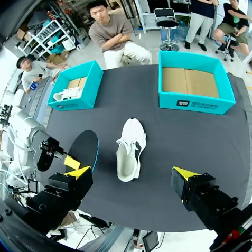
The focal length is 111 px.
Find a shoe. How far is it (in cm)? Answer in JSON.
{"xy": [129, 149], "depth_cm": 40.4}
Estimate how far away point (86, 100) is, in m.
0.586
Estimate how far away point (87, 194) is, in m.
0.521
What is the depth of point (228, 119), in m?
0.440
